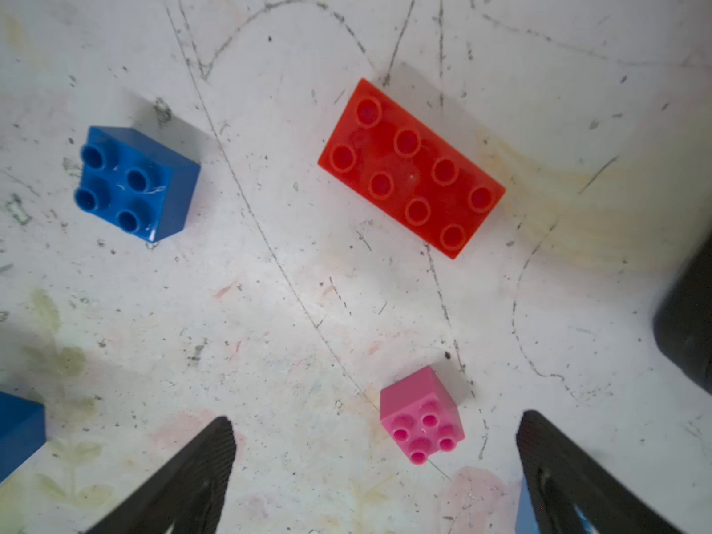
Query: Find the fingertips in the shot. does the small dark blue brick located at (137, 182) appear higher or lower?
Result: higher
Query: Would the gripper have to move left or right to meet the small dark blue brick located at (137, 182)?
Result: left
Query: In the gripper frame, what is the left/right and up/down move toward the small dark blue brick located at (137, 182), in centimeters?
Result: left by 8.8 centimeters, up by 6.3 centimeters
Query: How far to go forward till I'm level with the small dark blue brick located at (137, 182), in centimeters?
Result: 4.8 centimeters
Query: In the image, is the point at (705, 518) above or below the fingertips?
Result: below
